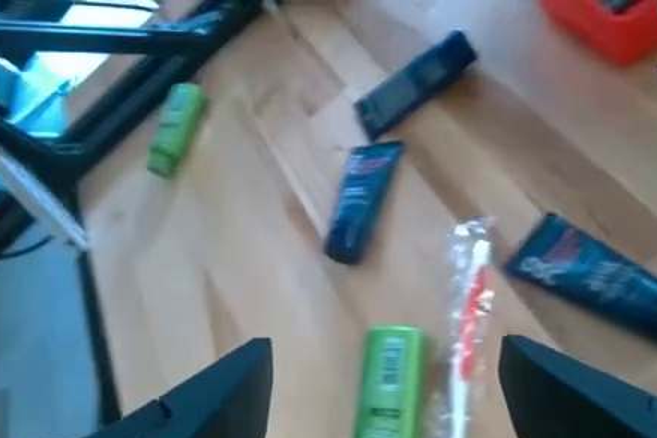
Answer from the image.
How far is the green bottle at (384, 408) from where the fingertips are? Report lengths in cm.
18.2 centimetres
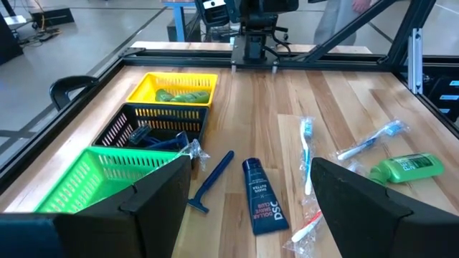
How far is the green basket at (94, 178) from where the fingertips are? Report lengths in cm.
30.0 centimetres
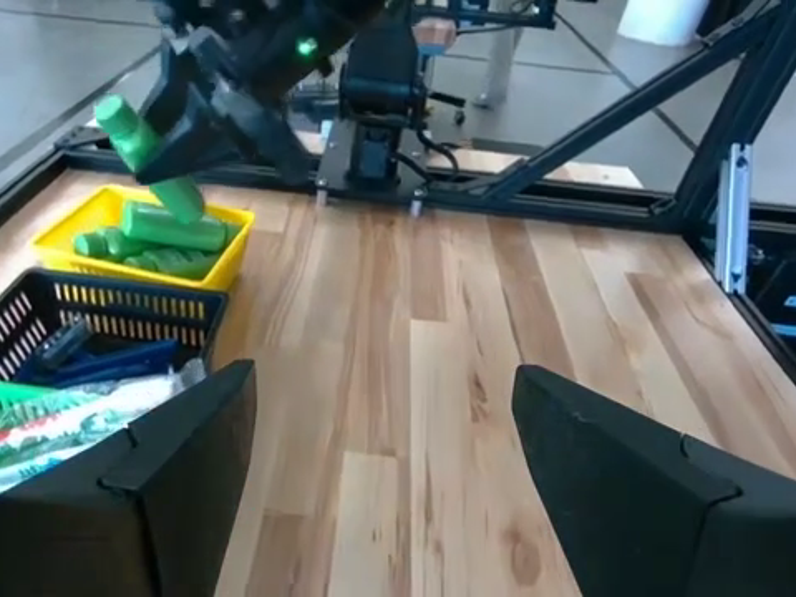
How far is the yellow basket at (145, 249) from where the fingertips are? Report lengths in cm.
37.3 centimetres
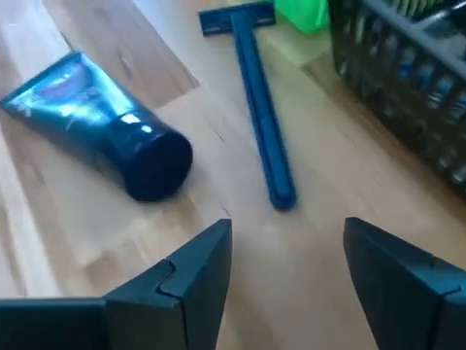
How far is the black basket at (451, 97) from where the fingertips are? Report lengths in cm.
6.2 centimetres
